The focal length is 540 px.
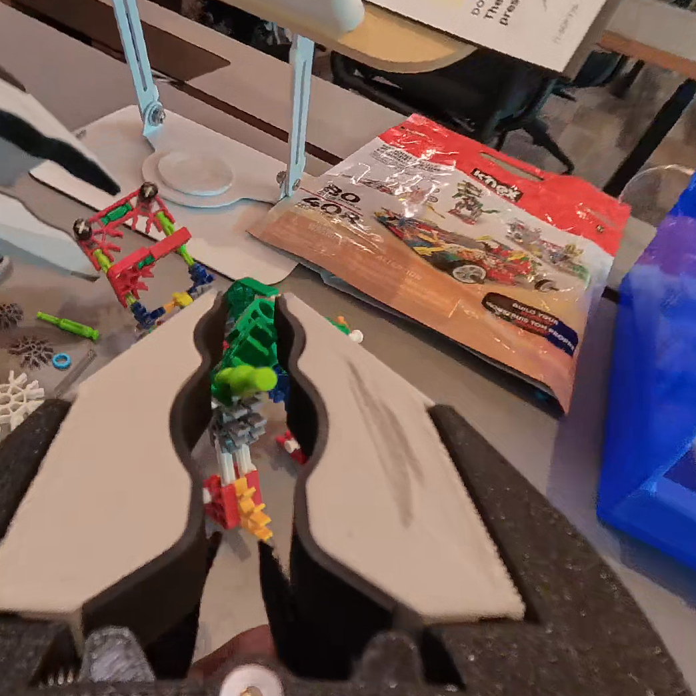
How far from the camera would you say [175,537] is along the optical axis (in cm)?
6.8

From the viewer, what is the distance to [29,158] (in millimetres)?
262

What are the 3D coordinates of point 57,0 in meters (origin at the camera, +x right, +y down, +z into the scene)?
(-0.350, -0.419, 0.600)

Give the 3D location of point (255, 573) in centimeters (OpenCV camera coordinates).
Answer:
(-4.3, 10.1, 23.6)

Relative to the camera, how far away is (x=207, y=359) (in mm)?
107

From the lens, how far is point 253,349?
0.144 m

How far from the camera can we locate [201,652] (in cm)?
20.7

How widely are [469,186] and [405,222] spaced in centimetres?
10.9

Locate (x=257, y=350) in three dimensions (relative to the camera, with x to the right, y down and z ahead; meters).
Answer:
(-0.026, 0.001, 0.144)

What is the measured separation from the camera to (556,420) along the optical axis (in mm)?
367

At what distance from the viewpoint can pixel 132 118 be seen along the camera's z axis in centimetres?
46.0

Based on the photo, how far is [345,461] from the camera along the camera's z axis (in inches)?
3.33

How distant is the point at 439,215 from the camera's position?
49.1cm
